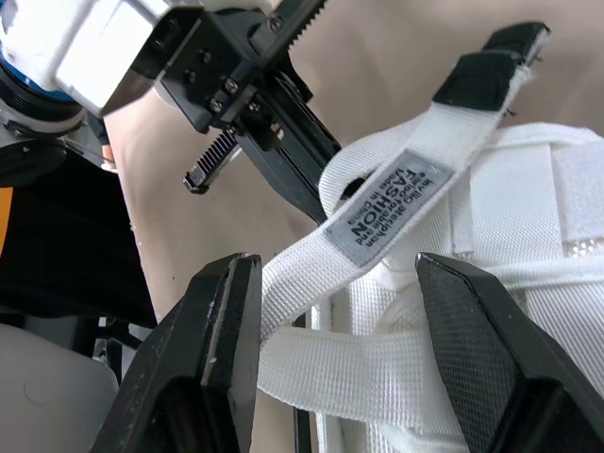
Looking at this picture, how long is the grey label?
Judging from the image, the grey label is about 3 centimeters long.

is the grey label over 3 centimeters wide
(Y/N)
N

